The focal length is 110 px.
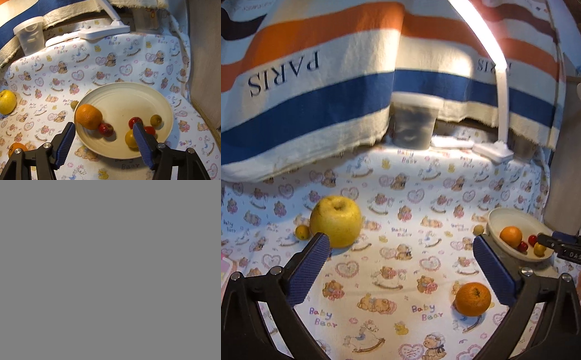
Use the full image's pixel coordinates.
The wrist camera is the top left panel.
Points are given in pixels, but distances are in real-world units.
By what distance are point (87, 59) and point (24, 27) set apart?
0.214m

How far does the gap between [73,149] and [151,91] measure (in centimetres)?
20.8

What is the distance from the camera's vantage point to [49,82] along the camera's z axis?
11.45 inches

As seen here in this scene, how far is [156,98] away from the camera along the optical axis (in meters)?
0.231

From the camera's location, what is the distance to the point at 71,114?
242mm

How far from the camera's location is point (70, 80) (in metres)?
0.296

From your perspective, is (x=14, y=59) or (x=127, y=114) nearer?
(x=127, y=114)

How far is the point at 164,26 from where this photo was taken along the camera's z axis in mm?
277

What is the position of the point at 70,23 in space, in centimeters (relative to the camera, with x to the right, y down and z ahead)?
(-13.4, -23.4, 30.7)

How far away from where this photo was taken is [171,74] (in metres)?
0.284

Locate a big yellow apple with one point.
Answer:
[5,101]

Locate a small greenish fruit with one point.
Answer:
(74, 104)

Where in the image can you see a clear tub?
[30, 34]

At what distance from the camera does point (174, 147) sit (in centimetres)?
15.6

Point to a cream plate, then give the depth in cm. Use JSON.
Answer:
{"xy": [139, 96], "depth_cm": 25.4}

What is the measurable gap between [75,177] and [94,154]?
0.052m

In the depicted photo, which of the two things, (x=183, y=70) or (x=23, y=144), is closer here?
(x=23, y=144)

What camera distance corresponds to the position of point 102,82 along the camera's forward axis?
0.304m

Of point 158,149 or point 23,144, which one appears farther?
point 23,144

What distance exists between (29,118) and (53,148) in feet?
0.814

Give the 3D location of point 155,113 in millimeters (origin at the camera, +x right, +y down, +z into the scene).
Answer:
(95, 47, 212)

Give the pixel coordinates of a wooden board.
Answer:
[214,50]
